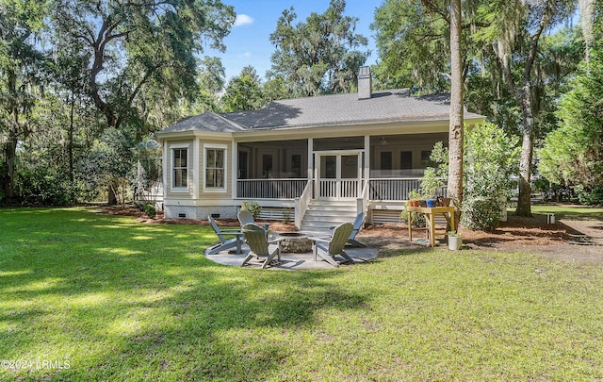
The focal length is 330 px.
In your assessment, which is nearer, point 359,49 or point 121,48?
point 121,48

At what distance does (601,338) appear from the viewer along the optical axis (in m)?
3.10

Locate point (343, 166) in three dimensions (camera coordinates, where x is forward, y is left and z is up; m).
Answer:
(14.46, -1.86, 1.08)

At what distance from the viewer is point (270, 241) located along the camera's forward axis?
6.44 metres

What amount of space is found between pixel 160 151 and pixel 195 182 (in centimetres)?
683

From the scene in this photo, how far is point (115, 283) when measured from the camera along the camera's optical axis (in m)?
4.71

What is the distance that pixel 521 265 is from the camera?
574 cm

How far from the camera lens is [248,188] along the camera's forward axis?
1309 centimetres

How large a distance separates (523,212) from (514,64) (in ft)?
30.5

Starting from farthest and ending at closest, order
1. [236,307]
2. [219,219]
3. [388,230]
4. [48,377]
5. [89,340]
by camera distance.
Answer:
[219,219] > [388,230] > [236,307] > [89,340] > [48,377]

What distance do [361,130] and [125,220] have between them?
31.2 feet

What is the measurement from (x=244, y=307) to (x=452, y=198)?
22.1ft

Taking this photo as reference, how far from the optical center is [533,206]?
67.8ft

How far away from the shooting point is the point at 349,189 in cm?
1186

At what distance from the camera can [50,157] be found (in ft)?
63.6

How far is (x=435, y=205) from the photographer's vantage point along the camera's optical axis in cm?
784

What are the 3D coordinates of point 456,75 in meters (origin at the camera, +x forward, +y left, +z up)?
(8.62, -4.09, 3.04)

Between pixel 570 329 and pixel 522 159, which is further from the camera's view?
pixel 522 159

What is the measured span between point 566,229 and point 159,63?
1851 cm

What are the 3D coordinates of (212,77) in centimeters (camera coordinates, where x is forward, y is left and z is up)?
(2686, 732, 930)

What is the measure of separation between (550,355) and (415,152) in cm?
1209

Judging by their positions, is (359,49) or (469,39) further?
(359,49)

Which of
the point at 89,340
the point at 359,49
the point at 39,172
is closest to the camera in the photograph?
the point at 89,340
